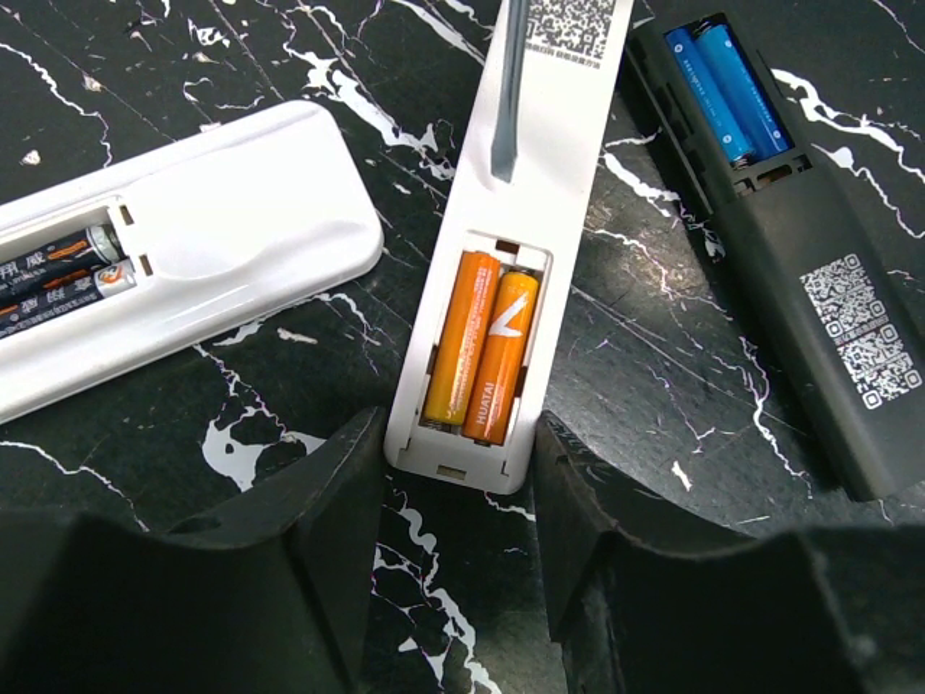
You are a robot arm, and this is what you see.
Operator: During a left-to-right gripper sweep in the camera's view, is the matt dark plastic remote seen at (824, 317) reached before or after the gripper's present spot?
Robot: After
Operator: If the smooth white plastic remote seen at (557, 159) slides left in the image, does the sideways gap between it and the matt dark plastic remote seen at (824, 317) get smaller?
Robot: No
